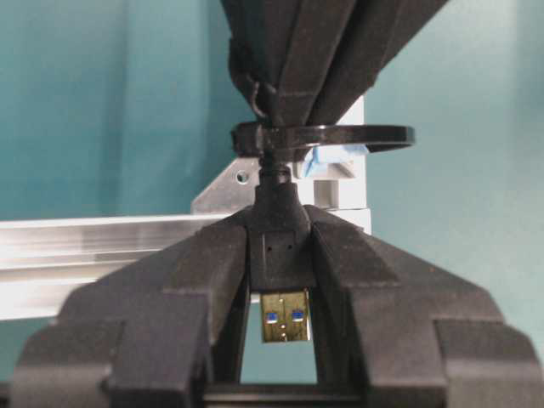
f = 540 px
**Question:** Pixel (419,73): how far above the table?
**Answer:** ~0.0 inches.

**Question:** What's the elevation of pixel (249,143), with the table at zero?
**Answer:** ~3.5 inches.

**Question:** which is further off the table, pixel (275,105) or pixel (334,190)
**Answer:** Pixel (275,105).

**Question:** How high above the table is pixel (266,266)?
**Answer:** ~3.4 inches.

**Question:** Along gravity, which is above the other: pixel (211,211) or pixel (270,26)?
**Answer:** Pixel (270,26).

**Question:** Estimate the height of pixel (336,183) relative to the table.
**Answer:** ~1.1 inches.

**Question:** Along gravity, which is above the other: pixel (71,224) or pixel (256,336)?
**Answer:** Pixel (71,224).

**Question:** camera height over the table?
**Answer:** ~8.0 inches.

